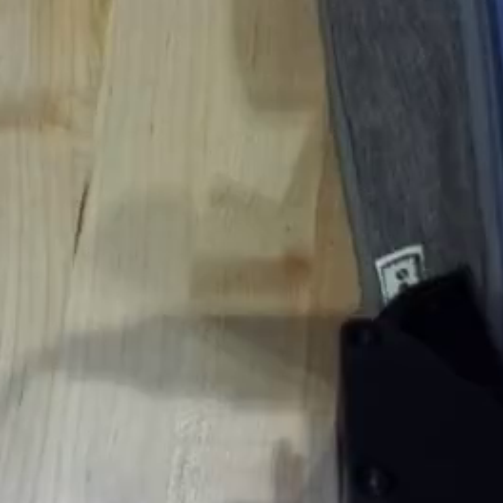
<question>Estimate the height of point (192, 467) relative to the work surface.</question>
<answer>0 mm</answer>
